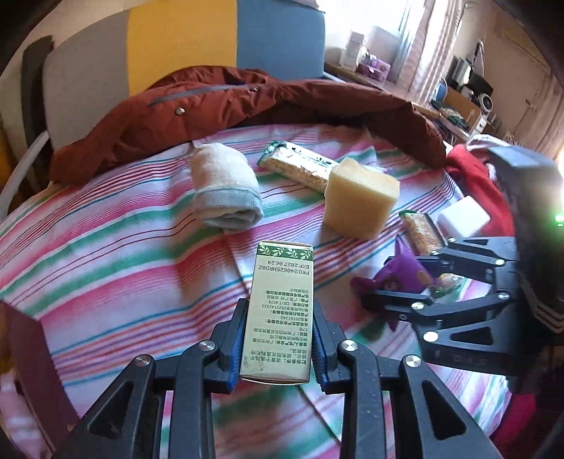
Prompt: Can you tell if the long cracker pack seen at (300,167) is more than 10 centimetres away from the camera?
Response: yes

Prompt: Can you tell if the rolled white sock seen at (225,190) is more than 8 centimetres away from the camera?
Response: yes

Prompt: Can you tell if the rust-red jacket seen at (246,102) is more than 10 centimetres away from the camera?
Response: yes

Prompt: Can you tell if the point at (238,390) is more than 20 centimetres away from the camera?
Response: no

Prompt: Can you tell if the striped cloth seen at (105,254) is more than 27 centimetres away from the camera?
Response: no

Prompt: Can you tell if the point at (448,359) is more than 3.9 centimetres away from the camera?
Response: yes

